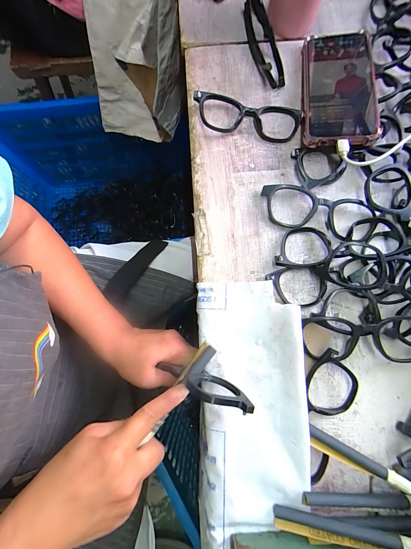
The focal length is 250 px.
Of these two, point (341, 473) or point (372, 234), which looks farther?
point (372, 234)

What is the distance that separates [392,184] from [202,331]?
0.923 ft

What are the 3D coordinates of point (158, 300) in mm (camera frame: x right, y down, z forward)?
(-85, 47, 455)

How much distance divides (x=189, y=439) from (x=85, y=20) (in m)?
1.13

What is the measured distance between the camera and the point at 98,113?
0.73 m

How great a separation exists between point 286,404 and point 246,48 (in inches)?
17.32

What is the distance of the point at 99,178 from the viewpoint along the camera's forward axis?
1.09 meters

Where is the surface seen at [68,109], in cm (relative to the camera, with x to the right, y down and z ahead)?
(-39.3, -47.2, 72.6)

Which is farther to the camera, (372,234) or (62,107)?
(62,107)

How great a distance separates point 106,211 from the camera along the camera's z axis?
3.277 feet

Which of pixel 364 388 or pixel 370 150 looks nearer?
pixel 364 388

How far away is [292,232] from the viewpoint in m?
0.29

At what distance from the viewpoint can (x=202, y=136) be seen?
31.8 cm

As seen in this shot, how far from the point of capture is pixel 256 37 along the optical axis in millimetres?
335

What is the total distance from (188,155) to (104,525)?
2.999ft

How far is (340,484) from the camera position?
25.0 cm

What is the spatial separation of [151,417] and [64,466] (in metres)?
0.07

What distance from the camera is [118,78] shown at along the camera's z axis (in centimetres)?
65.3

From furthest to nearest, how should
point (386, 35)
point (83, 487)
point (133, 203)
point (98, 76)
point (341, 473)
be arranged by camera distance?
1. point (133, 203)
2. point (98, 76)
3. point (386, 35)
4. point (341, 473)
5. point (83, 487)

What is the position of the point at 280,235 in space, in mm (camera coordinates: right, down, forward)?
(87, -45, 294)

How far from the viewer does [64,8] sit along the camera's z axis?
1.753ft

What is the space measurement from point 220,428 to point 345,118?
1.181 ft

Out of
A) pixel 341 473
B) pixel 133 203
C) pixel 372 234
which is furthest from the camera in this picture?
pixel 133 203
